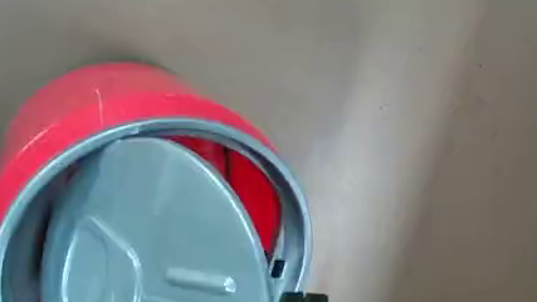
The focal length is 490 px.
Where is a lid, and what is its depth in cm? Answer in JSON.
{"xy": [155, 267], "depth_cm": 25.2}
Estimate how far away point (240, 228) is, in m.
0.253
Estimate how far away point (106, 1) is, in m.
0.393
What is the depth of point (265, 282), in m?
0.253
